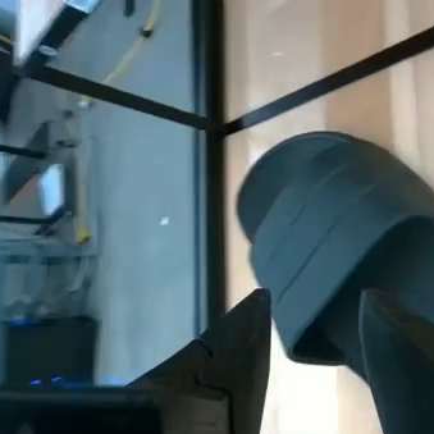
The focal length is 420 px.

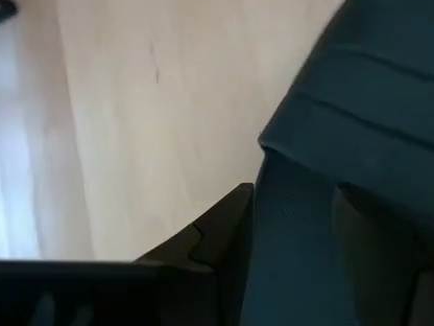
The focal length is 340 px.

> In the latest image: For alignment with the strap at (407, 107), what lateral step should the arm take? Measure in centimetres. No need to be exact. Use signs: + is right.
+5
